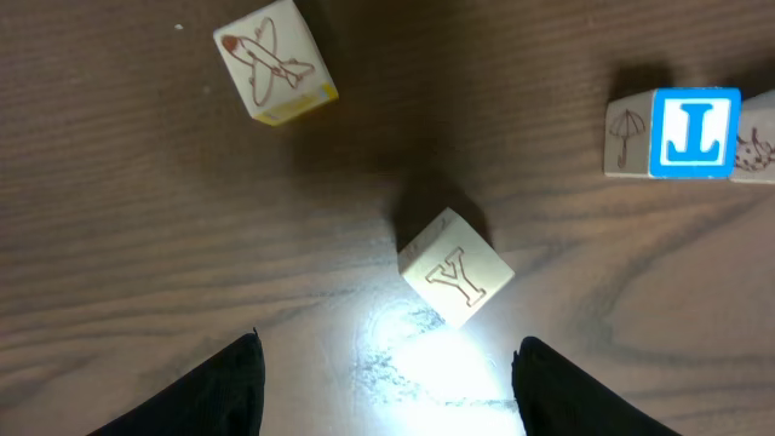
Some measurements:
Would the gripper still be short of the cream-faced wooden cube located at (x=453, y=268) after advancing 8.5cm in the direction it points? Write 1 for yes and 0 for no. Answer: 0
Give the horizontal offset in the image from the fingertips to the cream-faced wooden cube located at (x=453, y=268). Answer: 2.3cm to the right or so.
